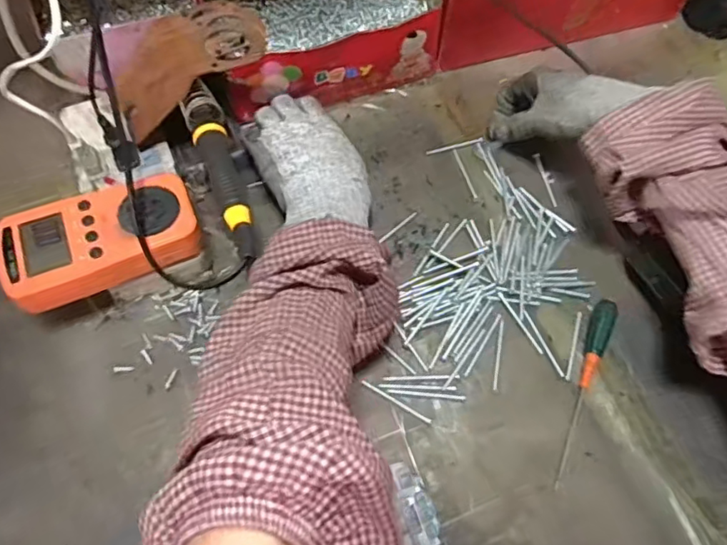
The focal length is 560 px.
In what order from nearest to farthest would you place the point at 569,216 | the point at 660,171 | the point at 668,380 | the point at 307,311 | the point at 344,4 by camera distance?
the point at 307,311
the point at 660,171
the point at 668,380
the point at 569,216
the point at 344,4

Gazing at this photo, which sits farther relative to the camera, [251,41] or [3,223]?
[251,41]

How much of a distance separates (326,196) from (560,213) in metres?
0.217

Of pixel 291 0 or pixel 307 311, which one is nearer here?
pixel 307 311

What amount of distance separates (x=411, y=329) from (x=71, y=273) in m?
0.242

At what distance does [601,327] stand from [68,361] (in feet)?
1.310

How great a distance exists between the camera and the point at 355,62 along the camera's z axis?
1.636 ft

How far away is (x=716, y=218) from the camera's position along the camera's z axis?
35.2 centimetres

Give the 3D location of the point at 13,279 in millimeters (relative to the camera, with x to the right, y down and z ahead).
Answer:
(-229, 3, 382)

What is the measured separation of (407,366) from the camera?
1.413 feet

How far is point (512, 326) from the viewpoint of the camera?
44.1 centimetres

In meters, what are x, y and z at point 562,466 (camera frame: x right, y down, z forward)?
(0.139, 0.133, 0.401)

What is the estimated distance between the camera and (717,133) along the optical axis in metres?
0.365

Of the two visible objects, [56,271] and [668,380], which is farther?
[668,380]

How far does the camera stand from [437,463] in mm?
403

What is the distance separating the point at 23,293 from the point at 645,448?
0.441m

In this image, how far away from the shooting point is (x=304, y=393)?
0.933 feet

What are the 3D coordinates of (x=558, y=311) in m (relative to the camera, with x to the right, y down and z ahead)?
(0.158, 0.029, 0.452)

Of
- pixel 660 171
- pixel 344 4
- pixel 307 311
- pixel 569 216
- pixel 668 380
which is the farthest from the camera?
pixel 344 4

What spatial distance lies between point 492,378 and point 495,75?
12.58 inches

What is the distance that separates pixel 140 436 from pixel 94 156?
217 mm

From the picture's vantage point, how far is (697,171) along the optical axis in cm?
35.7

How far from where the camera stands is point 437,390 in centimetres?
42.1
